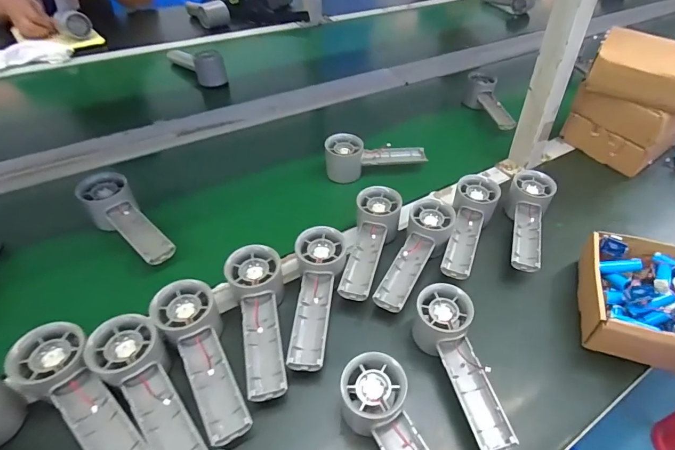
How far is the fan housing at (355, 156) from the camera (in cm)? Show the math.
Endpoints: (325, 167), (423, 148)
Actual size ≈ 15.5 cm
Size in pixels = √((423 − 325)² + (167 − 148)²) = 100 px
Focal length ≈ 410 px
Depth = focal length × actual size / size in pixels = 410 × 15.5 / 100 = 63.5 cm
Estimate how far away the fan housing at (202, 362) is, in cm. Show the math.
Endpoints: (171, 282), (242, 435)
Actual size ≈ 15.7 cm
Size in pixels = √((242 − 171)² + (435 − 282)²) = 169 px
Depth = focal length × actual size / size in pixels = 410 × 15.7 / 169 = 38.1 cm
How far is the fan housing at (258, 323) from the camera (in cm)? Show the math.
Endpoints: (247, 245), (276, 398)
Actual size ≈ 15.8 cm
Size in pixels = √((276 − 247)² + (398 − 245)²) = 156 px
Depth = focal length × actual size / size in pixels = 410 × 15.8 / 156 = 41.5 cm
